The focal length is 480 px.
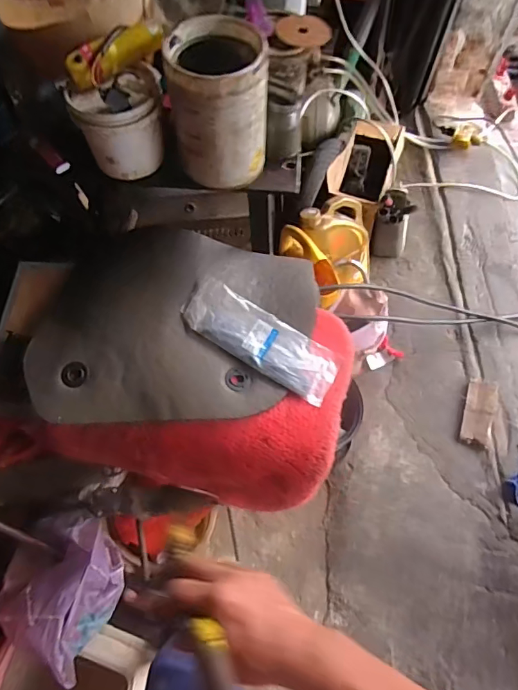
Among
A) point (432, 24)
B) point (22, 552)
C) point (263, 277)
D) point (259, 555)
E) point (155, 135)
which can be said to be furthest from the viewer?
point (432, 24)

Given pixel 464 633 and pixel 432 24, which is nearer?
pixel 464 633

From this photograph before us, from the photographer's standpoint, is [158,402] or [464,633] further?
[464,633]

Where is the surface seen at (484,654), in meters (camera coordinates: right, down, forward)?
(0.488, 0.671, 1.034)

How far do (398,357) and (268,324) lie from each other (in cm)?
70.3

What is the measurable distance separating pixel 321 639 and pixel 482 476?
97.2 centimetres

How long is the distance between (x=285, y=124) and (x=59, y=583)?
2.996ft

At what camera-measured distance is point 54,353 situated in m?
0.735

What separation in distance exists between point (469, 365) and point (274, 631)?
111.6cm

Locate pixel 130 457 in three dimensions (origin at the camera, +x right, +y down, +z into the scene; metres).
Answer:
(-0.204, 0.178, 0.757)

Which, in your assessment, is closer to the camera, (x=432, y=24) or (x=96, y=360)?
(x=96, y=360)

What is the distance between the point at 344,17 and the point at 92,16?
1.236m

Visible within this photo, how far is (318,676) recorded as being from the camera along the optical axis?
1.117 ft

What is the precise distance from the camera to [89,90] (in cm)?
66.1

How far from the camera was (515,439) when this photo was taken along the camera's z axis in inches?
47.05

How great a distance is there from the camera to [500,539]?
3.679 feet

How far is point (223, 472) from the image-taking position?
76.3 centimetres

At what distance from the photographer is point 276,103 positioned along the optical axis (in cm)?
69.7

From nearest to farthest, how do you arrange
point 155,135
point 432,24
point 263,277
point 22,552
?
point 155,135 → point 263,277 → point 22,552 → point 432,24

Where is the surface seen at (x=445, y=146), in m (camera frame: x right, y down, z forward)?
(0.640, -0.684, 1.640)

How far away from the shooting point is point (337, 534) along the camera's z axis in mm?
1196

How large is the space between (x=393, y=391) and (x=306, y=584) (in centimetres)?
54.7

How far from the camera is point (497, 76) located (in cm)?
187.7
